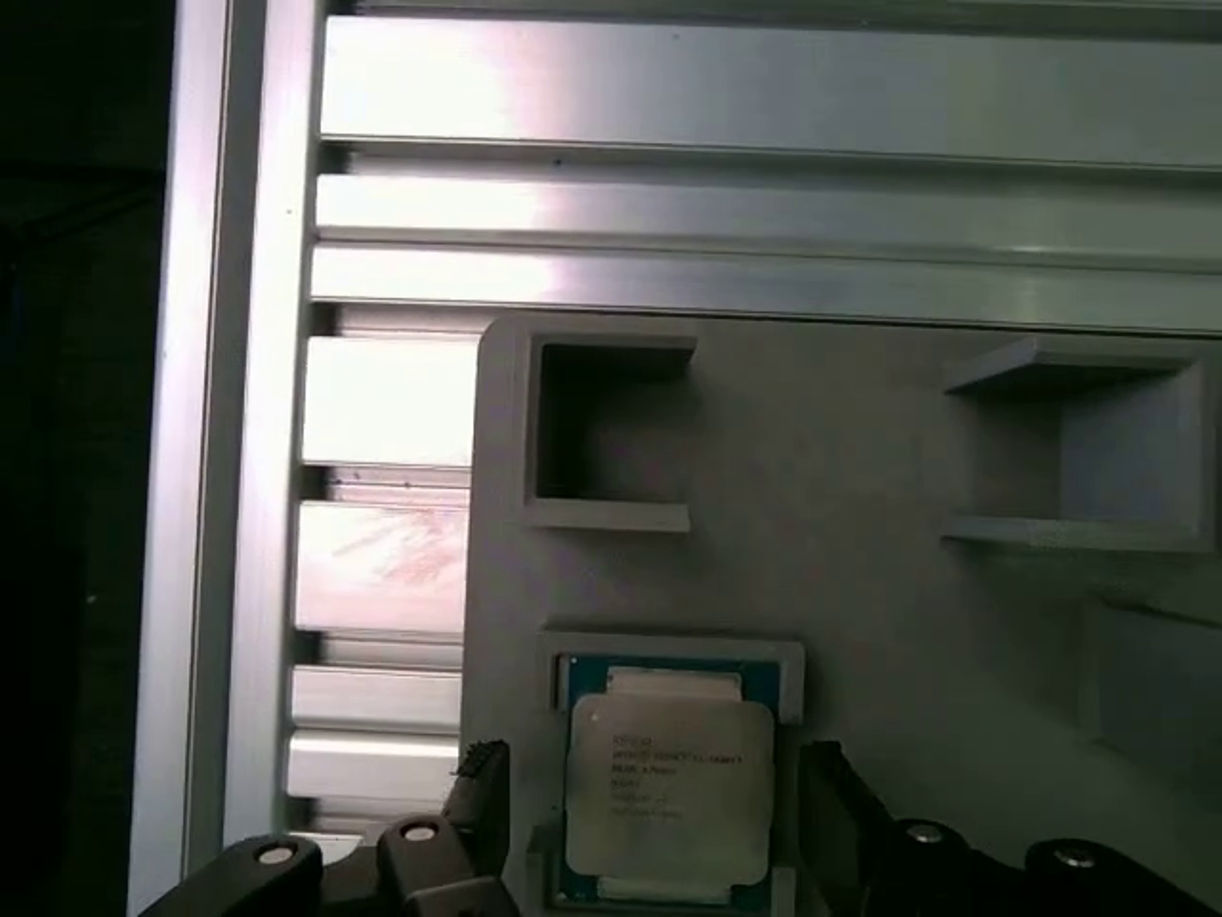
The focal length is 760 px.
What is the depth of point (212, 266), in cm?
18.4
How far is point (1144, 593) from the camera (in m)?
0.173
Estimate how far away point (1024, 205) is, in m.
0.181
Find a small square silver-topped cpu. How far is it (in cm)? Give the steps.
Position in the image: (669, 793)
Edge pixels: (568, 790), (772, 802)
Span in pixels = √((772 − 568)² + (802 − 790)²) = 204 px
Actual span ≈ 4.3 cm
Distance from the camera = focal length × actual span ÷ span in pixels = 760 × 4.3 ÷ 204 = 16.0 cm
